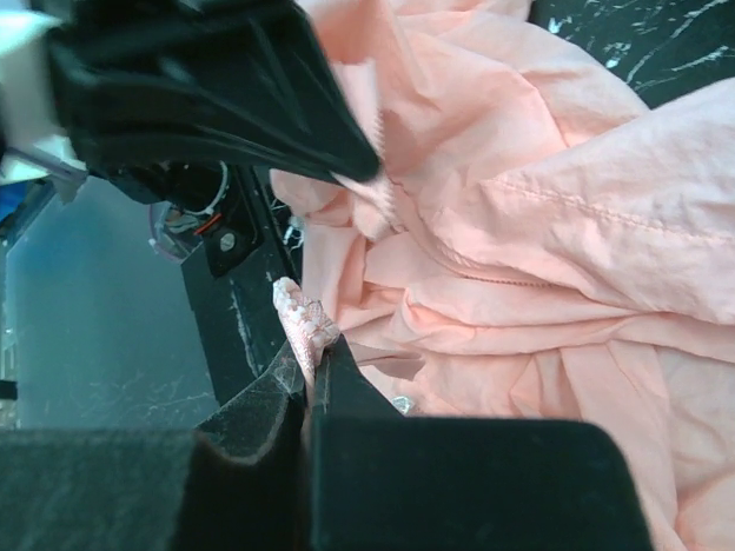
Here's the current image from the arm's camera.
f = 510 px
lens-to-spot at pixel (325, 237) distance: 37.1 cm
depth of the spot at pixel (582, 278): 26.9 cm
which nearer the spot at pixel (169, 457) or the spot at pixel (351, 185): the spot at pixel (169, 457)
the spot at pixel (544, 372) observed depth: 29.1 cm
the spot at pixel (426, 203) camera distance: 31.6 cm
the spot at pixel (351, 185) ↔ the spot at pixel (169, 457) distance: 18.8 cm
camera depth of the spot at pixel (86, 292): 66.2 cm
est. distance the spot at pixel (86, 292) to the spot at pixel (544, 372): 60.4 cm
